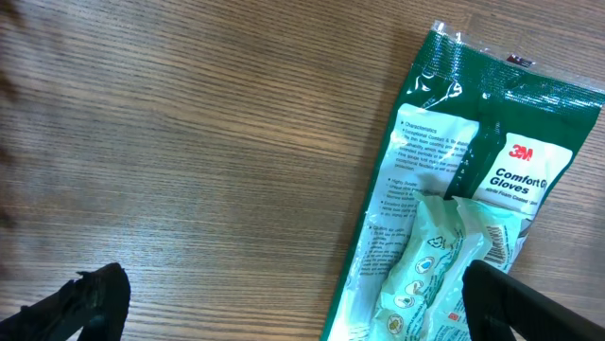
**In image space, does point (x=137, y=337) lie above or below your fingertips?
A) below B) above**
A

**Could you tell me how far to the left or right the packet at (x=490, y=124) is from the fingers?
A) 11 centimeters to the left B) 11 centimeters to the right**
B

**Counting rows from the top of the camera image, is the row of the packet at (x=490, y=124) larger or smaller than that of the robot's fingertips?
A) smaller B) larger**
A

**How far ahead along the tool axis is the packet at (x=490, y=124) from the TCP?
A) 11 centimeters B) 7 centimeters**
A

